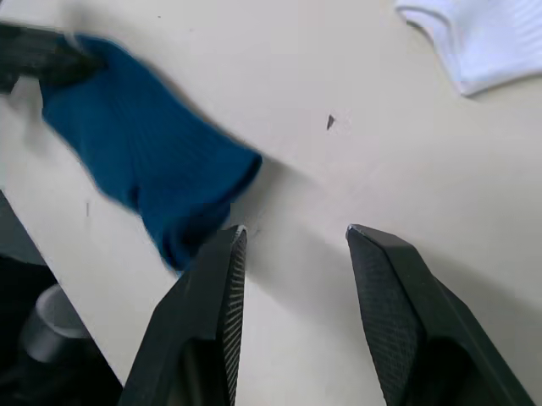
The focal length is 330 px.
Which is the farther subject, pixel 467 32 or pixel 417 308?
pixel 467 32

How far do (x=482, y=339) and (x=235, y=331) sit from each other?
0.05m

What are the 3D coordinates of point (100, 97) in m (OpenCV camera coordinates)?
(-0.110, -0.067, 0.212)

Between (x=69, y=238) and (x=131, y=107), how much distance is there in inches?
3.48

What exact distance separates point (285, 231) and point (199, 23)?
146 millimetres

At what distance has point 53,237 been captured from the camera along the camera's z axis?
0.679 ft

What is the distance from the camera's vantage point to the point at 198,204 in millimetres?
141

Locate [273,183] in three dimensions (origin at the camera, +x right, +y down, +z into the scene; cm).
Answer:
(0.1, -0.9, 15.9)

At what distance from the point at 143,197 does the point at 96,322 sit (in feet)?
0.24

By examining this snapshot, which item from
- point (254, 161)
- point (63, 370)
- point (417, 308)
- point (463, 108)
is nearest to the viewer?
point (417, 308)

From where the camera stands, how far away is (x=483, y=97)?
132 millimetres

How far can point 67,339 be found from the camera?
30.6 centimetres

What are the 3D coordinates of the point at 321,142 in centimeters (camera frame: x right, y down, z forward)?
(2.4, -2.7, 15.5)

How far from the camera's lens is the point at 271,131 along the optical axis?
0.17 m

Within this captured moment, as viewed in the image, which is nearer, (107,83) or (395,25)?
(395,25)

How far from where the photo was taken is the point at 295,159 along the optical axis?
6.19 inches

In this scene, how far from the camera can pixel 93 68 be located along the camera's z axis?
0.728 ft

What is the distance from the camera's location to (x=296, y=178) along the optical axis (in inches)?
6.08

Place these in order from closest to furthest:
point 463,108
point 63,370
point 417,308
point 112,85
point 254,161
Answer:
point 417,308
point 463,108
point 254,161
point 112,85
point 63,370

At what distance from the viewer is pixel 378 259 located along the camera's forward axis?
3.02 inches

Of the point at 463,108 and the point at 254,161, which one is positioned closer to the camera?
the point at 463,108

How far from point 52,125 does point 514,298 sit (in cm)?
27.7

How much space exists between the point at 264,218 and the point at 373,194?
5.0 cm
